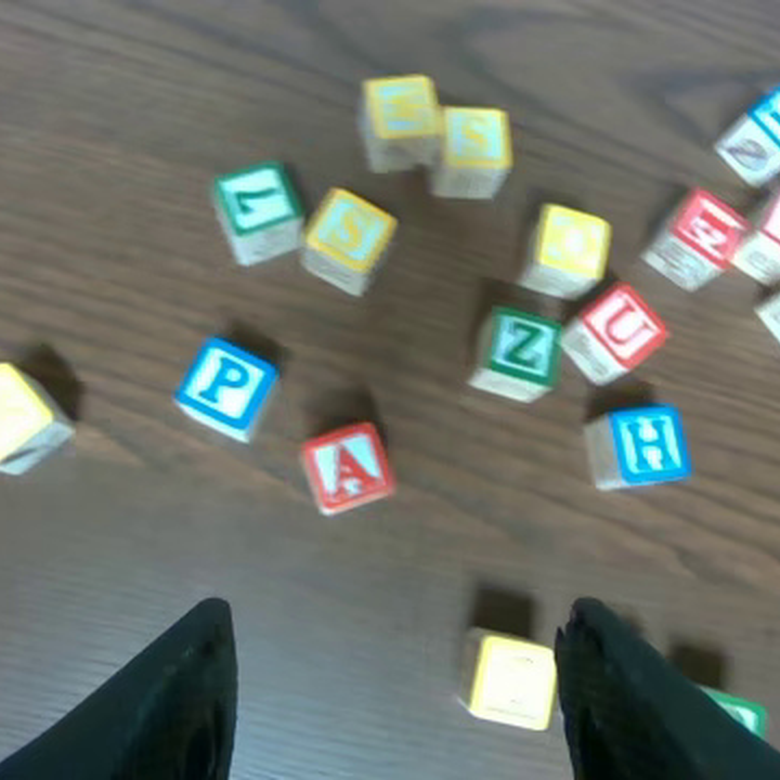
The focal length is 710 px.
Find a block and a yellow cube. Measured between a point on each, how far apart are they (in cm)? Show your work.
Block: at (1, 414), depth ≈ 26.7 cm
Yellow cube: at (510, 664), depth ≈ 27.0 cm
Difference in the image plane ≈ 21.7 cm
Depth difference = 27.0 - 26.7 = 0.3 cm
Total distance = sqrt(difference in the image plane^2 + depth difference^2) = sqrt(21.7^2 + 0.3^2) = 21.7 cm
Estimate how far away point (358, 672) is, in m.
0.291
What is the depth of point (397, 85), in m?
0.319
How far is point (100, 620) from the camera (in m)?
0.283
